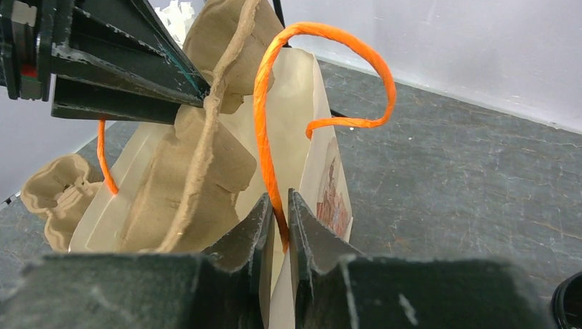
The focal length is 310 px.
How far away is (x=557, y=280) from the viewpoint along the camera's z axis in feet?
1.17

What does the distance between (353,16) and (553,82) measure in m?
0.34

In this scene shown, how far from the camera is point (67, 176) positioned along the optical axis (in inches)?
20.72

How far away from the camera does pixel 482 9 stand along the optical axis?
46.3 centimetres

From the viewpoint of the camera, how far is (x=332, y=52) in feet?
2.27

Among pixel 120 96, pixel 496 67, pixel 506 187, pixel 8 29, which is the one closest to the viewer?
pixel 8 29

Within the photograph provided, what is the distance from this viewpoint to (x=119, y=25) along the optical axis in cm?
15.5

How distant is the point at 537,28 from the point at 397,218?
1.081 ft

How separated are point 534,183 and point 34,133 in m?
0.90

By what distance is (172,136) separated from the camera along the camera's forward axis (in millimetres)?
215

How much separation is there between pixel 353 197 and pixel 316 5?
41.8 centimetres

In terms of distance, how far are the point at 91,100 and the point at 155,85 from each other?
1.87 inches

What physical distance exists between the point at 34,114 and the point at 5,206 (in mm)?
191

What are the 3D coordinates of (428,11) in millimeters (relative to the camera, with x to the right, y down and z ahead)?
(226, -252, 513)

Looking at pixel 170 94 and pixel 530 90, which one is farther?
pixel 530 90

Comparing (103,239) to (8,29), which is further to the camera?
(103,239)

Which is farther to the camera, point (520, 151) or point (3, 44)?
point (520, 151)

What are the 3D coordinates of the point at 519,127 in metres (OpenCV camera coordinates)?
(0.360, -0.058, 0.495)

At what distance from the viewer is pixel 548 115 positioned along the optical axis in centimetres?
50.0

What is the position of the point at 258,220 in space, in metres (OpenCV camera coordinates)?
(-0.011, 0.019, 0.106)

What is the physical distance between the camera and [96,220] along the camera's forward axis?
18.7 cm

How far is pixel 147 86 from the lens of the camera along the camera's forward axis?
0.522 feet

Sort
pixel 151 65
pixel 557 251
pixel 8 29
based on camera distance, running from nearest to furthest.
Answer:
pixel 8 29
pixel 151 65
pixel 557 251
